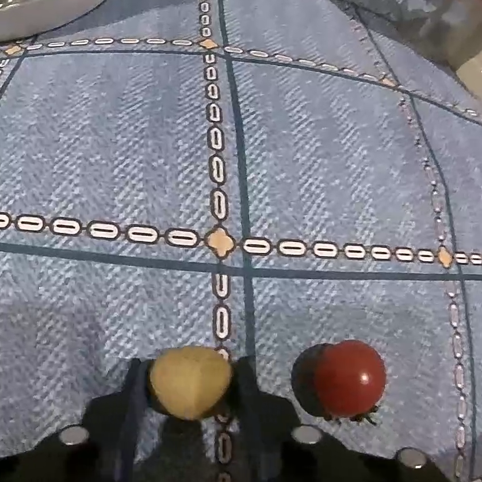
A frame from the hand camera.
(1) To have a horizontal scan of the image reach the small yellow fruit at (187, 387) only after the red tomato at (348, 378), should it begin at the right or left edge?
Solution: right
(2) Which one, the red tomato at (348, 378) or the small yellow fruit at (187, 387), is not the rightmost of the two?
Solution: the small yellow fruit
